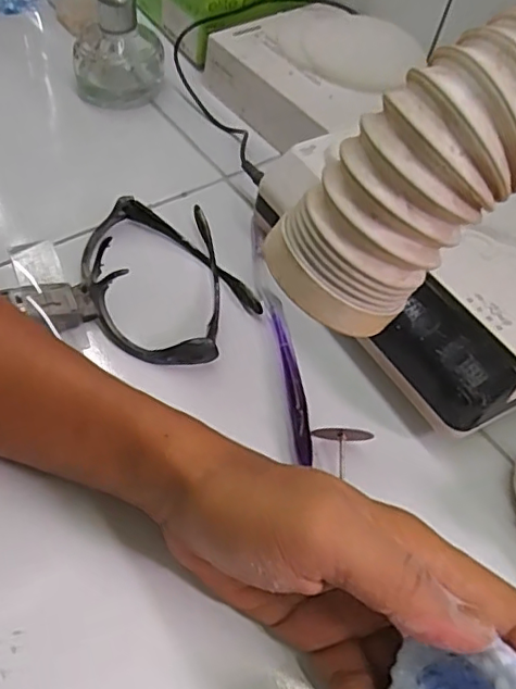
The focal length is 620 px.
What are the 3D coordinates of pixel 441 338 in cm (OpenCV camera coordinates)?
(8.9, -0.4, 32.9)

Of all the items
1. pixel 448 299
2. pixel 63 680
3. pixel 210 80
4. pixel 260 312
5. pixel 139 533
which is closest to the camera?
pixel 63 680

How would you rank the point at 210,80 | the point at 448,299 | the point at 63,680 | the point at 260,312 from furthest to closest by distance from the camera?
the point at 210,80, the point at 260,312, the point at 448,299, the point at 63,680

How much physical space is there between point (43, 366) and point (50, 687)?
13.6 centimetres

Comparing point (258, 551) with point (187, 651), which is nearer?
point (258, 551)

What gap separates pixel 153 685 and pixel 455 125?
24.6 centimetres

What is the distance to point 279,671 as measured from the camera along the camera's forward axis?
0.277m

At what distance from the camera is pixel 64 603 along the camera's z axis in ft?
0.902

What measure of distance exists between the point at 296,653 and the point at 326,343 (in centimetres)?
17.5

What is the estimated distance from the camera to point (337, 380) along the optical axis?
0.385 m

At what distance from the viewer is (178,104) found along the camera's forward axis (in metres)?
0.541

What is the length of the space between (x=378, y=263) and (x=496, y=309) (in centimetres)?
11.9

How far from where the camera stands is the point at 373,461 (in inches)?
13.84

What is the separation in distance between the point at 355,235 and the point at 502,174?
51mm

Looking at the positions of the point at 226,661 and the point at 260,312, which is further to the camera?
the point at 260,312

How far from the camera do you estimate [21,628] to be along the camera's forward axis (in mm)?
267

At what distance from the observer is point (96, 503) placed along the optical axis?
29.5 centimetres

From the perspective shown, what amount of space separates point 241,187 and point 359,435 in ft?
0.768

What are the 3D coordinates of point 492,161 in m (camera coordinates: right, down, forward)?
(0.076, -0.061, 0.217)

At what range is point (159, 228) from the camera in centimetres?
42.3

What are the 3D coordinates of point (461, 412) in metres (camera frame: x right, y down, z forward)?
(0.097, 0.033, 0.326)

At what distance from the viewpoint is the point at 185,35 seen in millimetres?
521
